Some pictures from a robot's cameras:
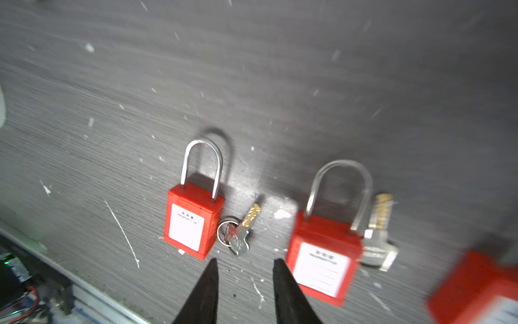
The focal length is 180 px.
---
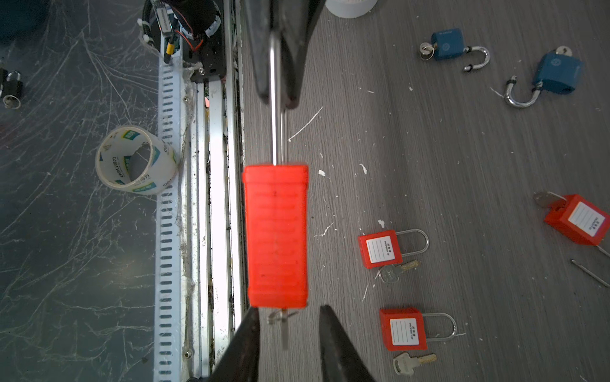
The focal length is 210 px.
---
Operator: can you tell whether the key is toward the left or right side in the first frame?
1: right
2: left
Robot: 1
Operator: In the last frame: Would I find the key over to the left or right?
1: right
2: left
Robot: 1
